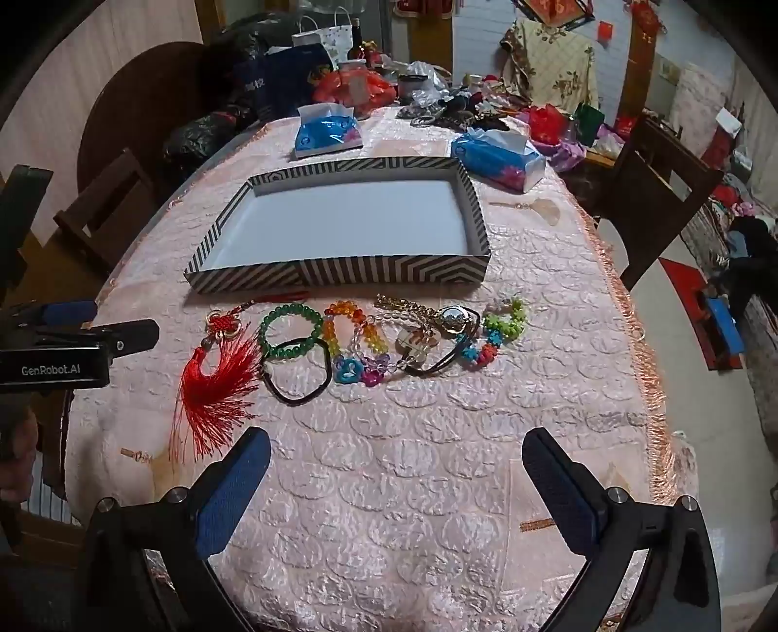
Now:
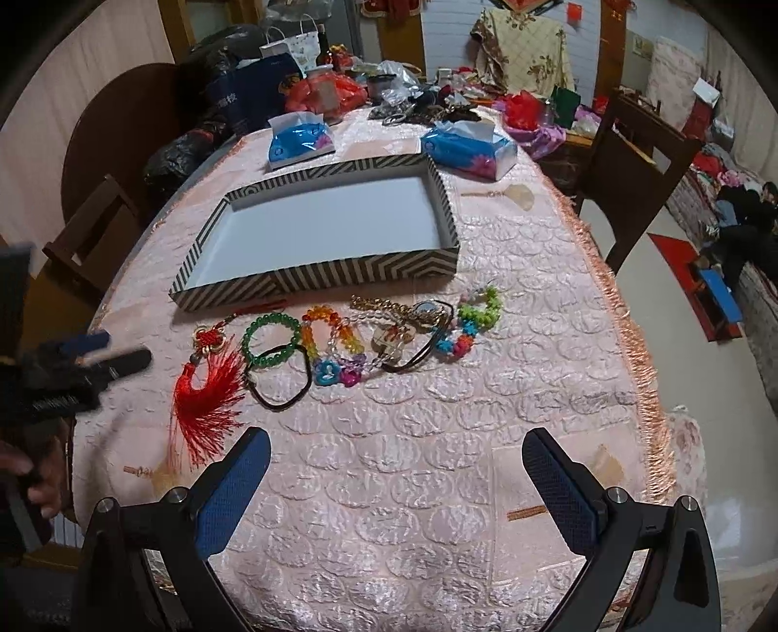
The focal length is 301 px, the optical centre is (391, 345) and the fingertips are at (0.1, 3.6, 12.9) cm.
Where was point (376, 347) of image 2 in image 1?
[400, 349]
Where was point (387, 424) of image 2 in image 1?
[407, 428]
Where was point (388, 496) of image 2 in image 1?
[404, 500]
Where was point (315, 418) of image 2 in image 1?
[333, 416]
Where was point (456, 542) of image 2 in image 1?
[469, 551]
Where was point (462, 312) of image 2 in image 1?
[488, 321]
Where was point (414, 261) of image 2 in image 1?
[444, 265]
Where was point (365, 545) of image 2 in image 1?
[376, 549]
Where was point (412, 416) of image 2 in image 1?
[433, 422]
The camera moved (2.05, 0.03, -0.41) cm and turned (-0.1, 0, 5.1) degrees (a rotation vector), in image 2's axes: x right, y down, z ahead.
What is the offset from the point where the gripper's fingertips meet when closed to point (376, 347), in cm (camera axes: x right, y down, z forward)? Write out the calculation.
Match in image 1: (400, 349)
Lens distortion: small
Corrected for the turn = (400, 349) rotated by (0.1, 0, -5.1) degrees = (400, 348)
Shift in x = 400 - 376 = 24 px
Pixels from centre = 400 - 391 = 9 px
Depth = (focal length * move right - pixels from centre * move ahead) / shift = (301 * 2.05 - 9 * (-0.41)) / 24 = (617.05 - (-3.69)) / 24 = 620.74 / 24 = 25.9 cm
Right of the camera = (x - centre x) * depth / focal length = (376 - 391) * 25.9 / 301 = -1.3 cm
Down from the camera = (y - centre y) * depth / focal length = (347 - 345) * 25.9 / 301 = 0.2 cm
Offset = (right, down, depth) - fingertips = (-1.3, 0.2, 25.9) - (0.1, 3.6, 12.9) = (-1.4, -3.4, 13.0) cm
Would the fingertips close on that exact spot? no
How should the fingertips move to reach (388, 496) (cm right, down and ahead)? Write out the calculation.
Match in image 1: (404, 500)
Lens distortion: too large to triangulate
Estimated depth ~ 19.2 cm
Right of the camera ~ -0.2 cm
Down from the camera ~ 10.6 cm
Offset = (right, down, depth) - fingertips = (-0.2, 10.6, 19.2) - (0.1, 3.6, 12.9) = (-0.3, 7.0, 6.3) cm
Would the fingertips close on that exact spot? no
